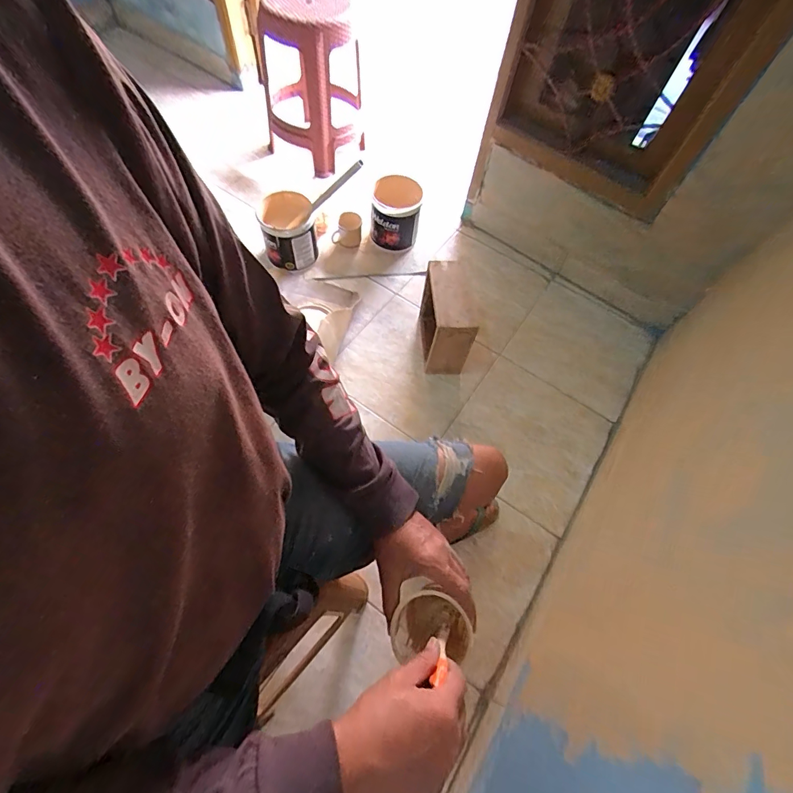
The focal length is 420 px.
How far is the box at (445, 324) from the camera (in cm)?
119.6
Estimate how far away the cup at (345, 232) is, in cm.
140.9
